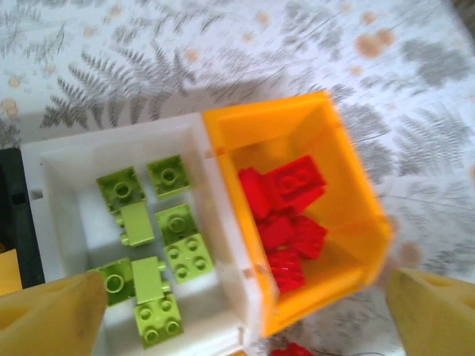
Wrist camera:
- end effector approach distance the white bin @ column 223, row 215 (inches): 4.0
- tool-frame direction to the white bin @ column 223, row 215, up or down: down
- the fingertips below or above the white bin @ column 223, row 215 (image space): below
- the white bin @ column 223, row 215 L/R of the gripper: left
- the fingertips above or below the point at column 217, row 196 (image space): below
